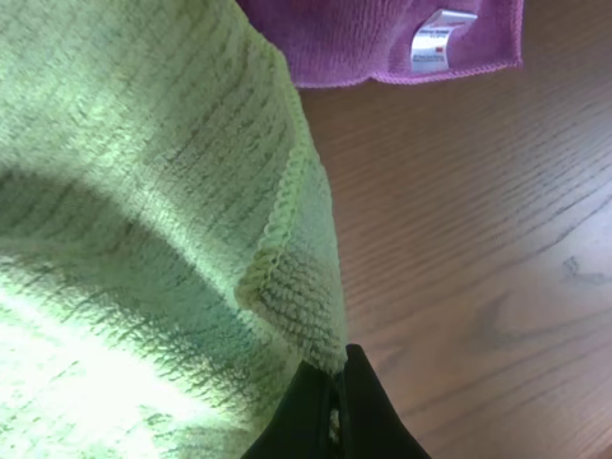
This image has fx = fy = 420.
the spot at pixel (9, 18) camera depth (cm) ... 14.6
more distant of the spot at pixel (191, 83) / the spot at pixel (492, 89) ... spot at pixel (492, 89)
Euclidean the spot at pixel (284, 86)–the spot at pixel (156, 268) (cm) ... 8.8
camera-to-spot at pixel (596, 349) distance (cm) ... 28.8
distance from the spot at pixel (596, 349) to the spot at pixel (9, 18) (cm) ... 37.9
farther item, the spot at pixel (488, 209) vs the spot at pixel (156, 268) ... spot at pixel (488, 209)
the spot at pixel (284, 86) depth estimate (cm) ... 15.0
